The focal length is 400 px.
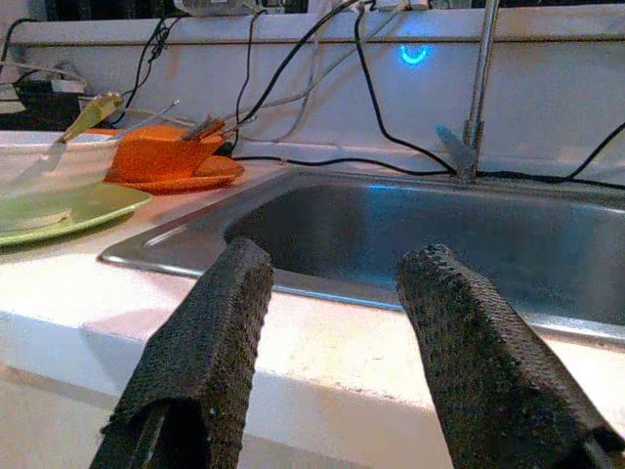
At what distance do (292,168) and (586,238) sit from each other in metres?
0.42

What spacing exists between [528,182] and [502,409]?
60.2 cm

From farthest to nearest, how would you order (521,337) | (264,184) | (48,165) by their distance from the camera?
(264,184)
(48,165)
(521,337)

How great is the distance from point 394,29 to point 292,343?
537 mm

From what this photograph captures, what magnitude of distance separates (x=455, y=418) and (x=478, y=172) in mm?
583

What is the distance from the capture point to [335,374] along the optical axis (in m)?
0.16

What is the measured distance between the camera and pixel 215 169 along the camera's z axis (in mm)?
517

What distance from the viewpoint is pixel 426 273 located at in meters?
0.09

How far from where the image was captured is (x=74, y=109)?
2.322ft

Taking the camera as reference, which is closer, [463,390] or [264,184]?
[463,390]

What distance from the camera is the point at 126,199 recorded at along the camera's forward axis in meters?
0.36

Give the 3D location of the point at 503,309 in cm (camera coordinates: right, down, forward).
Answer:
(3.4, 1.4, 7.0)

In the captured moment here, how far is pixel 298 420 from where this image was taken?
6.01 inches

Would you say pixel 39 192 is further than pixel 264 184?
No

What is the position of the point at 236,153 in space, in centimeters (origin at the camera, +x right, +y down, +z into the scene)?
(-13.3, -13.7, 70.1)

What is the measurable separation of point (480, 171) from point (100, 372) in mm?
577

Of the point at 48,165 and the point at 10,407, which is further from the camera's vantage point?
the point at 48,165

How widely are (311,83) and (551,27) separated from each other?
340mm

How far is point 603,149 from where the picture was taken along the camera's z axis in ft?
1.82

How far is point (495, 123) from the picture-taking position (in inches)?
23.05

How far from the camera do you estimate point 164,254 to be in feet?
0.90

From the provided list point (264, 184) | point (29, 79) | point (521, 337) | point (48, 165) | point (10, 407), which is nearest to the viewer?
point (521, 337)

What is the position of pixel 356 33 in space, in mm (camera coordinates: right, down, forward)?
(65, -278, 551)
